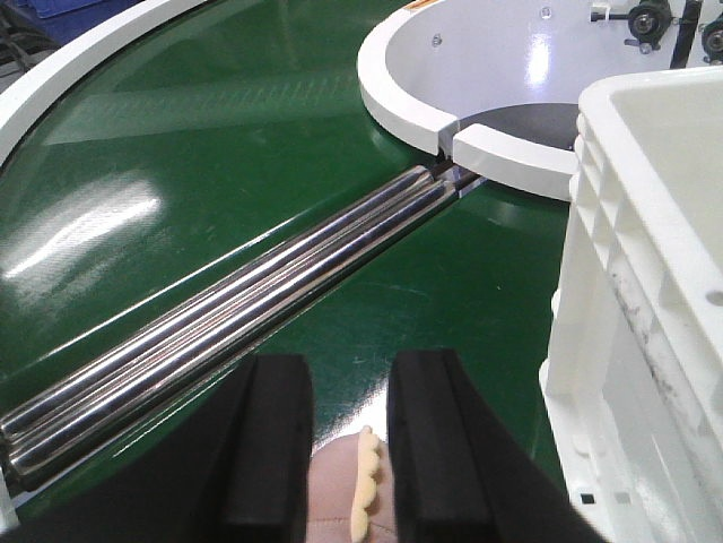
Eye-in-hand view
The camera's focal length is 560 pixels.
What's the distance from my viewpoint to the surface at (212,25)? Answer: About 108.2 centimeters
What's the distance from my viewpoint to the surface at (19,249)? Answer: About 61.0 centimeters
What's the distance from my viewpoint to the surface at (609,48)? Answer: About 93.6 centimeters
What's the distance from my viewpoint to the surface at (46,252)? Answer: About 59.9 centimeters
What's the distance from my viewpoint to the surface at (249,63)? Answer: About 91.6 centimeters
